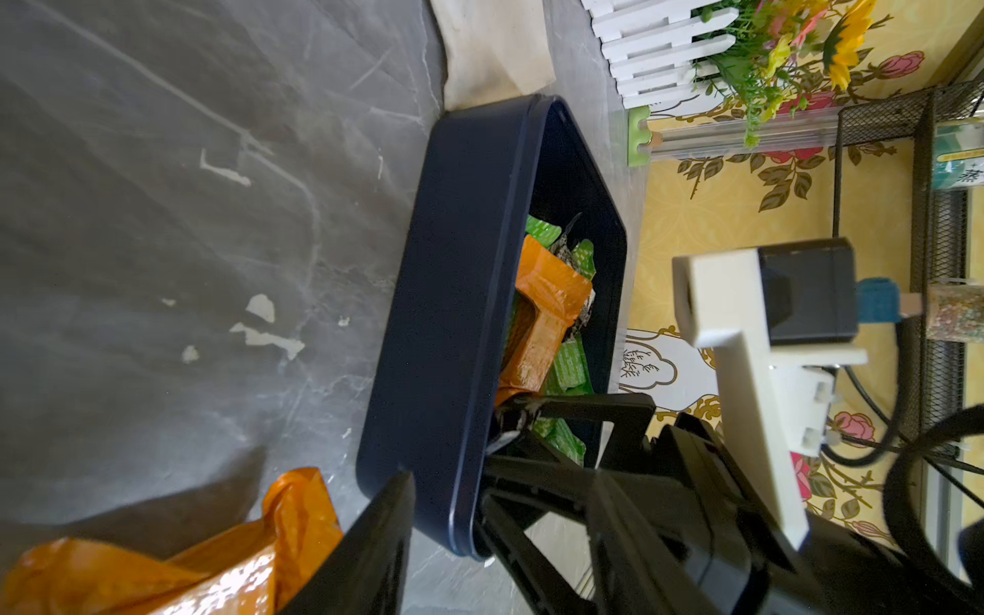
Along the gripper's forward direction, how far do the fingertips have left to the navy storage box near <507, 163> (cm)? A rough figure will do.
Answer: 9 centimetres forward.
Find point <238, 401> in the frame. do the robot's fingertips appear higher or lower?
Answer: Lower.
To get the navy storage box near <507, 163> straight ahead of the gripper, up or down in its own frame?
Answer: Up.
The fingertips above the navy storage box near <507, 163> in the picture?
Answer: No.
